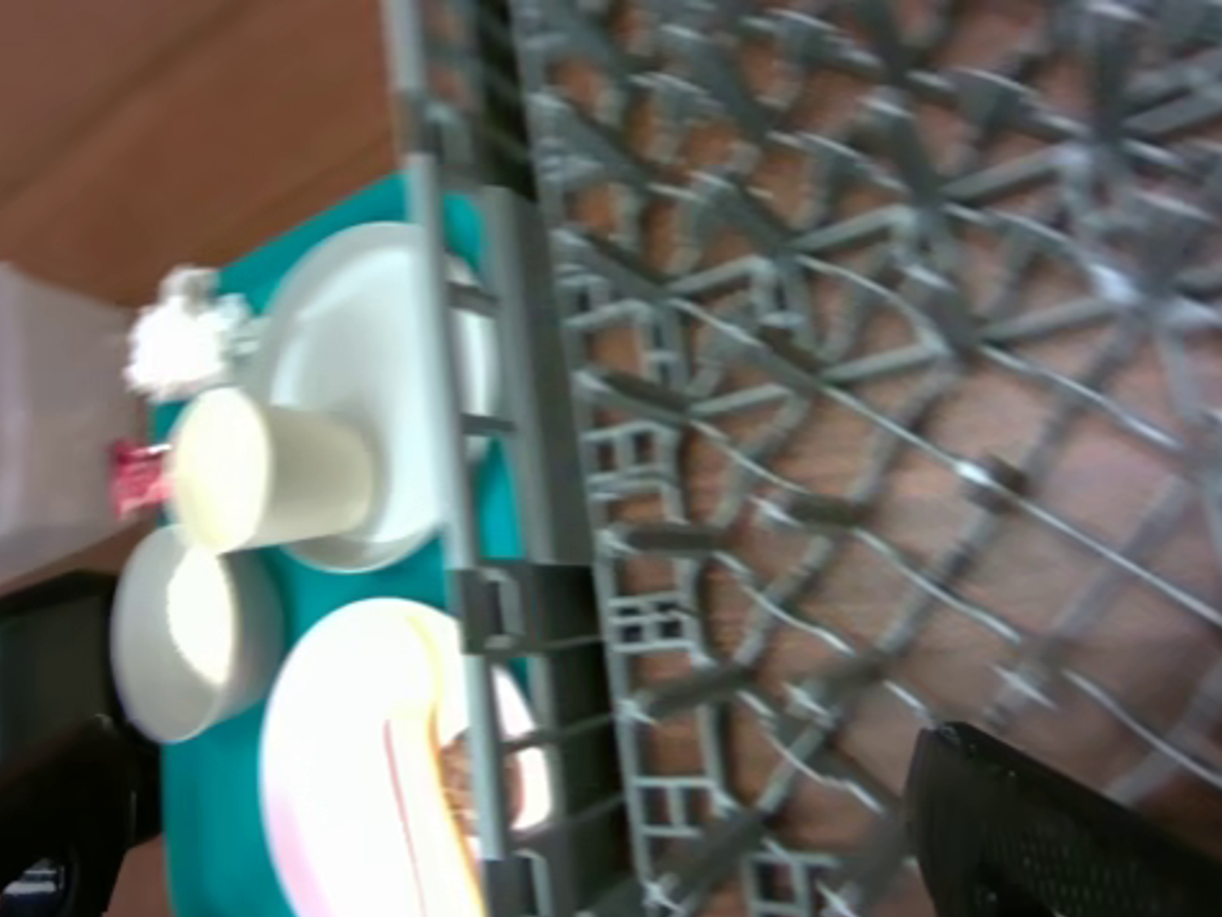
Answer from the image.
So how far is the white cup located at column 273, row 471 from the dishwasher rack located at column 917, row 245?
10.8in
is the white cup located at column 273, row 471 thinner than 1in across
no
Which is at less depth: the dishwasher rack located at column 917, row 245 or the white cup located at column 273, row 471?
the dishwasher rack
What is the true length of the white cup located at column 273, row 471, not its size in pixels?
3.9in
